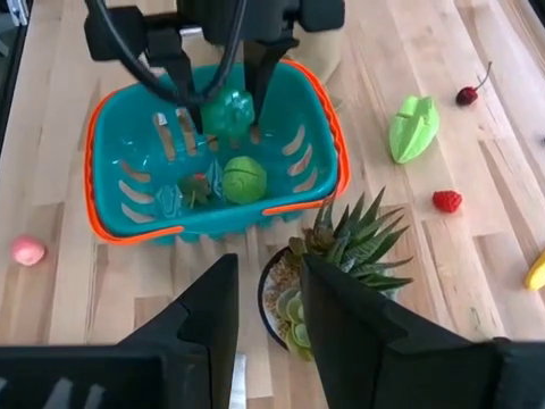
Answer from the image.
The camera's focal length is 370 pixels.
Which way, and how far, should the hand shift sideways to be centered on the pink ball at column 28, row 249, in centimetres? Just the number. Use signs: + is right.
-23.2
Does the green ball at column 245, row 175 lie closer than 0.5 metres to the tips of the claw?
yes
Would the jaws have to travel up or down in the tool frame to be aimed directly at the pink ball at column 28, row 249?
down
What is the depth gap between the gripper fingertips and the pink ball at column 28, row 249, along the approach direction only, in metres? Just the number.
0.248
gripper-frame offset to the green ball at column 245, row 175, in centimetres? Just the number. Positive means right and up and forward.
(-0.4, -4.8, 26.8)
